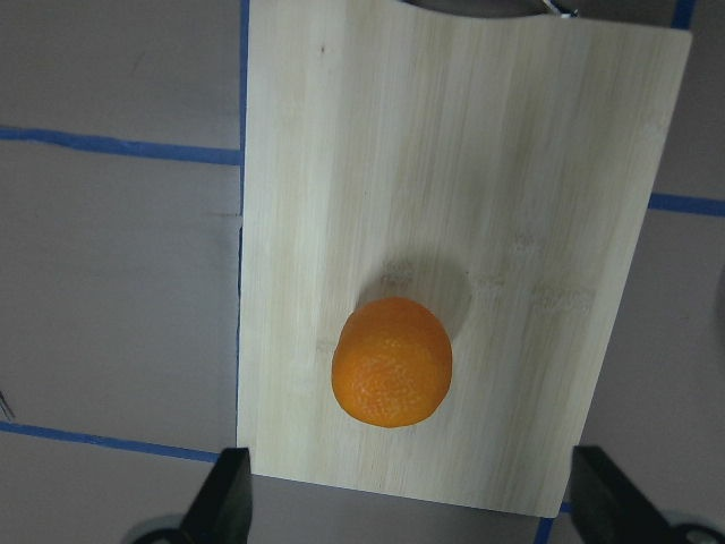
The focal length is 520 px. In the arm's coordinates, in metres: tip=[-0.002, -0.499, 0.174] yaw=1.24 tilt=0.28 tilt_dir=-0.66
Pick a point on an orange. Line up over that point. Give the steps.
Orange: pixel (392, 359)
Where the gripper would land: (411, 271)
Error right in the picture ≈ -0.008 m
Error up in the picture ≈ -0.023 m
Picture right, in the arm's axes = (cos(yaw), sin(yaw)) = (cos(1.24), sin(1.24)) = (0.325, 0.946)
Picture up, in the arm's axes = (-sin(yaw), cos(yaw)) = (-0.946, 0.325)
Move = error right · picture right + error up · picture up = -0.008 · (0.325, 0.946) + (-0.023) · (-0.946, 0.325) = (0.019, -0.015) m
Goal = tip + move = (-0.002, -0.499) + (0.019, -0.015) = (0.017, -0.514) m
Length of the move = √(0.019² + (-0.015)²) = 0.024 m
Lined up already (within 0.02 m)? 0.024 ≥ 0.02, so no
